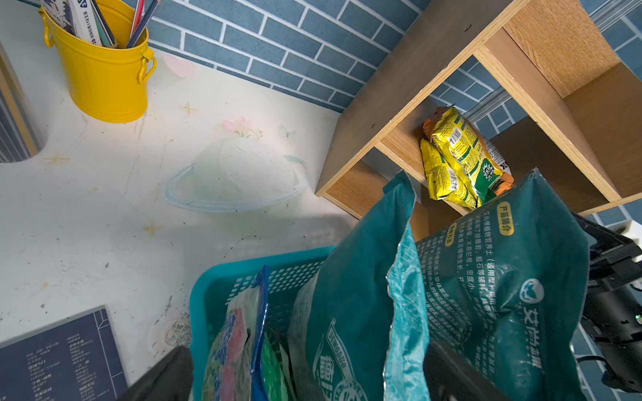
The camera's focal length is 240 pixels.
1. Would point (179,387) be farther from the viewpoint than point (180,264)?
No.
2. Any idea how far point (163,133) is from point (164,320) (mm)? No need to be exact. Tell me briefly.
In the real scene, point (163,133) and point (164,320) are separated by 267 mm, point to point.
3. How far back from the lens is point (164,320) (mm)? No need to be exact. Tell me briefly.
The range from the camera to point (164,320) is 283 mm.
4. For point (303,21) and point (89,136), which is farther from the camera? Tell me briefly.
Of the pair point (303,21) and point (89,136), the one farther out is point (303,21).
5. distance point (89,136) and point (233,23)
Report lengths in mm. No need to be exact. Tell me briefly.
The direct distance between point (89,136) and point (233,23) works out to 302 mm.
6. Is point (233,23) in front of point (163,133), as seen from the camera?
No.
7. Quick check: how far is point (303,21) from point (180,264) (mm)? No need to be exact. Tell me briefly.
Straight-line distance, point (303,21) to point (180,264): 459 mm.
